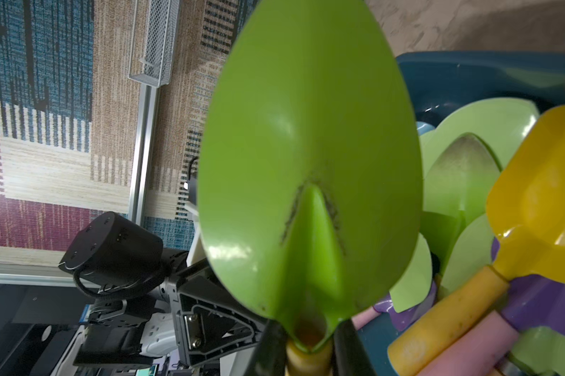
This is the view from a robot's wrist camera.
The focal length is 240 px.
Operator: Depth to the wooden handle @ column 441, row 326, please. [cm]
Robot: 17 cm
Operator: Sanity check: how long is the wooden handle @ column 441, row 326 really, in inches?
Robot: 4 in
